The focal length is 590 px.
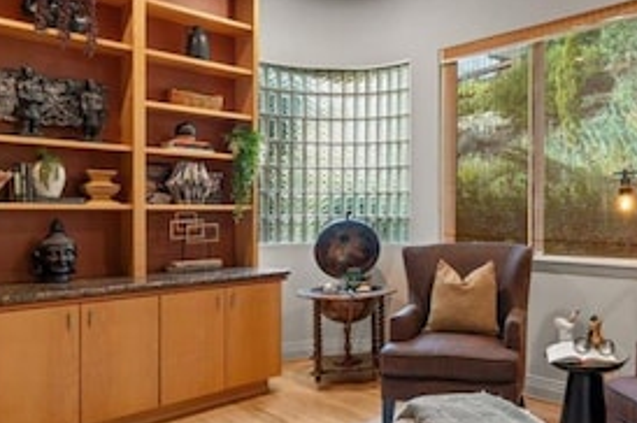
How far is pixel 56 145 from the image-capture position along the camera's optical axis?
3686 mm

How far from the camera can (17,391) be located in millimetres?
3198

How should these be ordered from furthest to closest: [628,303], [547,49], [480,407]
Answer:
[547,49]
[628,303]
[480,407]

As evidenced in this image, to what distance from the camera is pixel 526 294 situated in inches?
123

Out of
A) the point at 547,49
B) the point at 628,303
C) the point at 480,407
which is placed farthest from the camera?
the point at 547,49

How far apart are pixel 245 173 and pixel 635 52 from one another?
8.64ft

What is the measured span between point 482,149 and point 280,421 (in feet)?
7.22

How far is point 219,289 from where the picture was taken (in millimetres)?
3821

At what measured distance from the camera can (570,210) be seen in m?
3.41

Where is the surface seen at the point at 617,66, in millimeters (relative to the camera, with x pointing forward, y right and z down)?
(3154, 1766, -863)

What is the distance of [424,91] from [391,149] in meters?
0.56

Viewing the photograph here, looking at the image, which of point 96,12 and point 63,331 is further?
point 96,12

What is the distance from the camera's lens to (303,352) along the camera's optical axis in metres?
4.81

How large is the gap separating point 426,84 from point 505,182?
3.43 feet

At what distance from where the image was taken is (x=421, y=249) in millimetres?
3656

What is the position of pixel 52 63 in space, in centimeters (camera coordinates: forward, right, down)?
(388, -145, -85)

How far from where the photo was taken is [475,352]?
2.74 m

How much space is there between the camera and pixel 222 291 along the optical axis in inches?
151

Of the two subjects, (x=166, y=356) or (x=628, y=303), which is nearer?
(x=628, y=303)

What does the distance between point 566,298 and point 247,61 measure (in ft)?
8.97

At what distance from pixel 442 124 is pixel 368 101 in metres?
0.81

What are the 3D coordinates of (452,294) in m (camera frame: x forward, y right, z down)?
(3.24, 0.78, 0.47)
